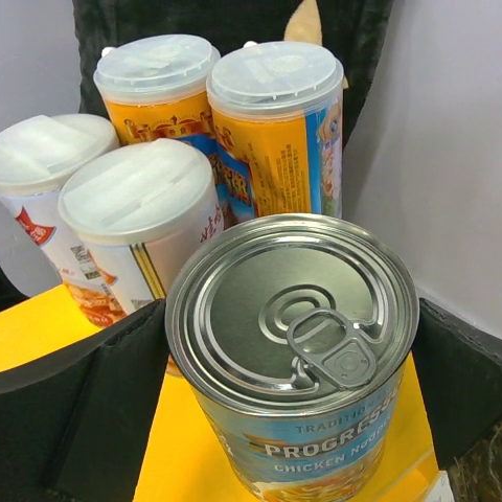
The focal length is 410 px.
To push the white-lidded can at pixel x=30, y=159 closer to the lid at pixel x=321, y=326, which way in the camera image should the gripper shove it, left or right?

right

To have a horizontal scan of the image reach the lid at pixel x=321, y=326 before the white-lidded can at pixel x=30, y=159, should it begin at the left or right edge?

right

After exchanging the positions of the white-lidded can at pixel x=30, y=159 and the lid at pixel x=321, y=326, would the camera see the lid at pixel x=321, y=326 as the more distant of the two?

yes

